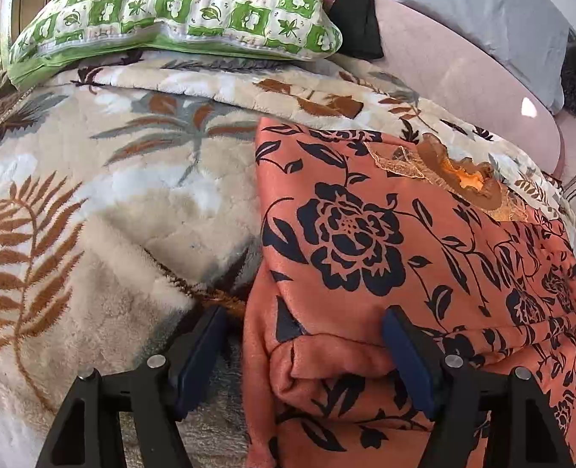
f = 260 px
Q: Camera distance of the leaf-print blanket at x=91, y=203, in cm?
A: 13.1 centimeters
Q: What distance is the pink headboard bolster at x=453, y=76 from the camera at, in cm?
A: 35.8 centimeters
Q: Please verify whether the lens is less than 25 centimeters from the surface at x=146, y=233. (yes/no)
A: Yes
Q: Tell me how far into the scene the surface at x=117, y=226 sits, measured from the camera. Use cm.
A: 12.5 centimeters
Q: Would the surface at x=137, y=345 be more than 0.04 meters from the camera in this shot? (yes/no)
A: Yes
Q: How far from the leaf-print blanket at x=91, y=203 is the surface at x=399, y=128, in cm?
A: 31.7 centimeters
